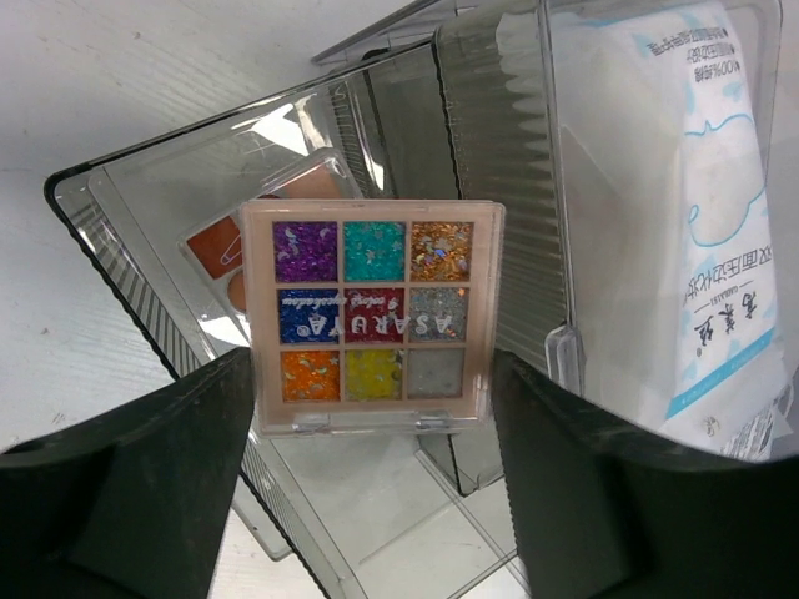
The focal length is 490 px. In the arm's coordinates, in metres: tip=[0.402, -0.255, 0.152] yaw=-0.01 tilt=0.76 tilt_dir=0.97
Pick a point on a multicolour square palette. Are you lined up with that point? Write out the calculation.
Multicolour square palette: pixel (371, 315)
Spot straight below the gripper: (372, 359)
Offset right in the image ≈ -0.006 m
Offset up in the image ≈ 0.018 m
Image right, in the arm's axes = (cos(yaw), sin(yaw)) = (cos(-0.01), sin(-0.01)) = (1.000, -0.010)
Image up, in the arm's axes = (-sin(yaw), cos(yaw)) = (0.010, 1.000)
Move = offset right × image right + offset up × image up = -0.006 × (1.000, -0.010) + 0.018 × (0.010, 1.000) = (-0.006, 0.018) m
New position = tip + move = (0.402, -0.255) + (-0.006, 0.018) = (0.396, -0.237) m
Length of the move = √((-0.006)² + 0.018²) = 0.019 m
Lined up (within 0.02 m)? 0.019 < 0.02, so yes
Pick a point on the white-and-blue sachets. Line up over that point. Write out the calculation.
White-and-blue sachets: pixel (699, 225)
Spot straight below the gripper: (372, 359)
Offset right in the image ≈ 0.091 m
Offset up in the image ≈ 0.041 m
Image right, in the arm's axes = (cos(yaw), sin(yaw)) = (cos(-0.01), sin(-0.01)) = (1.000, -0.010)
Image up, in the arm's axes = (-sin(yaw), cos(yaw)) = (0.010, 1.000)
Move = offset right × image right + offset up × image up = 0.091 × (1.000, -0.010) + 0.041 × (0.010, 1.000) = (0.091, 0.040) m
New position = tip + move = (0.402, -0.255) + (0.091, 0.040) = (0.493, -0.215) m
Length of the move = √(0.091² + 0.040²) = 0.099 m
Lined up before moving (within 0.02 m)? 0.099 ≥ 0.02, so no
